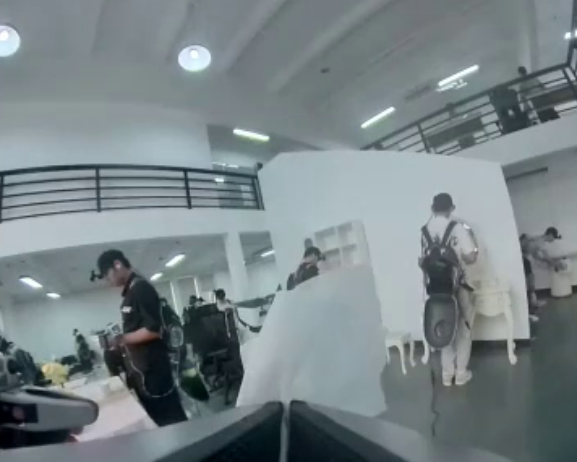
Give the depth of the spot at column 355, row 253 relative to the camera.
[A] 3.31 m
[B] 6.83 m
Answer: [A]
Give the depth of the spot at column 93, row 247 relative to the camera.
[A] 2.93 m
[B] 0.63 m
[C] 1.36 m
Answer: [A]
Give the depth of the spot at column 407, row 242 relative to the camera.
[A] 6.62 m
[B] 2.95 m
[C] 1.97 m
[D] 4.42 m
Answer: [B]
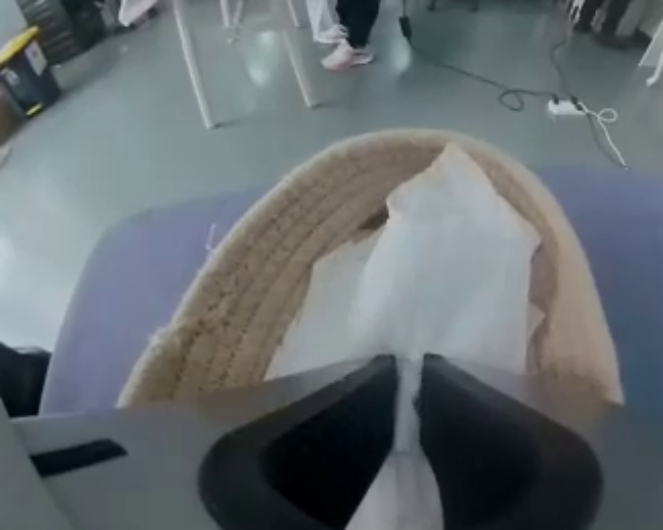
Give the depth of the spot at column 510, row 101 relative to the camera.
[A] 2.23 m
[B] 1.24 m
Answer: [B]
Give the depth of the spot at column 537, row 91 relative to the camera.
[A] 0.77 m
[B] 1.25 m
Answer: [B]
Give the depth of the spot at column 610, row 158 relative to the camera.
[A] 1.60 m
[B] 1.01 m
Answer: [B]
